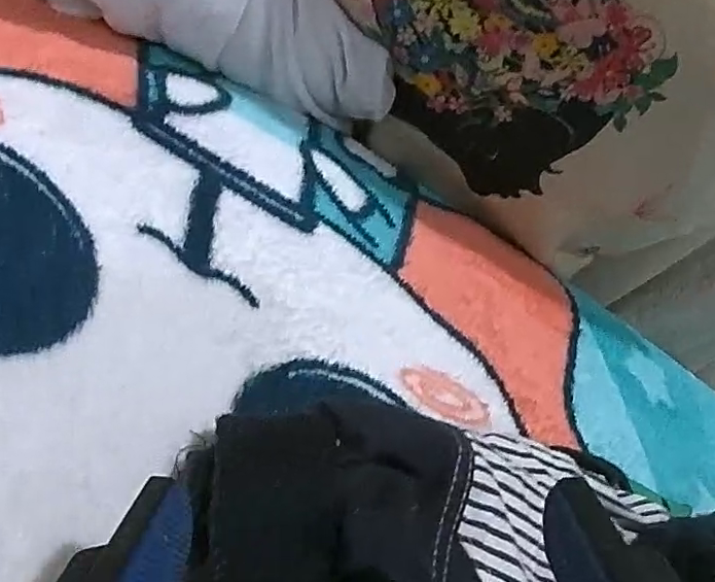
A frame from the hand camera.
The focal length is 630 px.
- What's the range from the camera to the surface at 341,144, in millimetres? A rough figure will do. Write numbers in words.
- Three hundred forty-seven millimetres.
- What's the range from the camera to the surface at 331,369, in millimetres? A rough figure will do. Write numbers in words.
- Two hundred forty-five millimetres.
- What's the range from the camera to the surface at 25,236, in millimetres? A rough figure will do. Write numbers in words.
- One hundred ninety-six millimetres.
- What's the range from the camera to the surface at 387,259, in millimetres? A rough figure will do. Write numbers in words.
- Three hundred nine millimetres.
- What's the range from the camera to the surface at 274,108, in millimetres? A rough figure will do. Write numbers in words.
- Three hundred thirty millimetres.
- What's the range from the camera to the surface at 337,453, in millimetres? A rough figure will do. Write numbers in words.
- One hundred seventy-five millimetres.
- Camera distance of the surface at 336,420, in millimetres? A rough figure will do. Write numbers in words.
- One hundred eighty-four millimetres.
